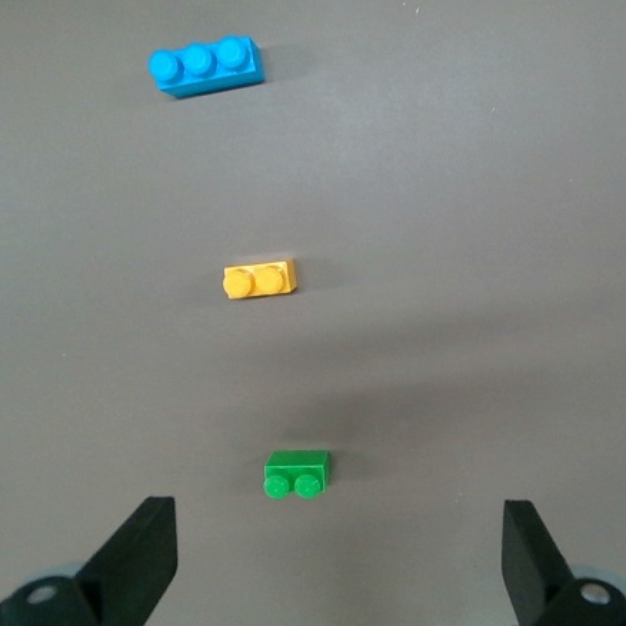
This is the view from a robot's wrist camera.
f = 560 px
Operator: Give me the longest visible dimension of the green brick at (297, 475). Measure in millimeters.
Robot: 68
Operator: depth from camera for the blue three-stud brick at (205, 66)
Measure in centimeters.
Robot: 50.2
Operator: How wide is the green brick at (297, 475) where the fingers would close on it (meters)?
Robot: 0.048
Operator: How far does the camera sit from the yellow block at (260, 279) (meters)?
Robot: 0.537
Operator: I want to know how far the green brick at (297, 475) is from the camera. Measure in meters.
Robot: 0.575
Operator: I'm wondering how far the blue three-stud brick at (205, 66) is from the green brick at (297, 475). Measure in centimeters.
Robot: 40.8
